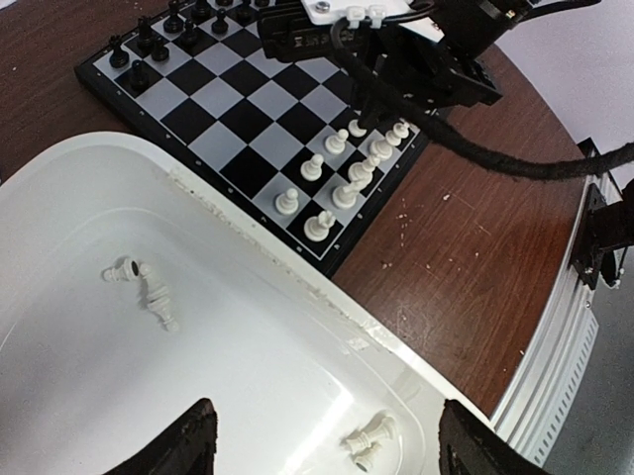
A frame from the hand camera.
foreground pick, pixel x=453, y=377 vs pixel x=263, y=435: pixel x=263, y=435
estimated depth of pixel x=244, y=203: 23 centimeters
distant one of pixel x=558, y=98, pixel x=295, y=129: pixel x=558, y=98
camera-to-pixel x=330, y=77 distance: 28 centimeters
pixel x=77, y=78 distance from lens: 21 centimeters
